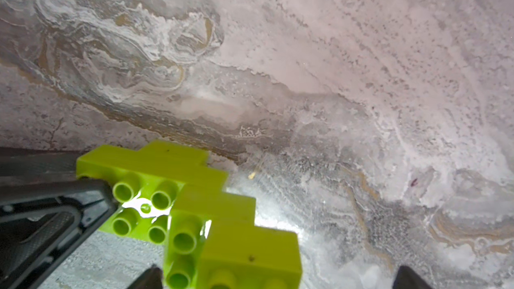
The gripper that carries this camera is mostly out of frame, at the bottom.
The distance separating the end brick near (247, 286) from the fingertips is 0.6 inches.
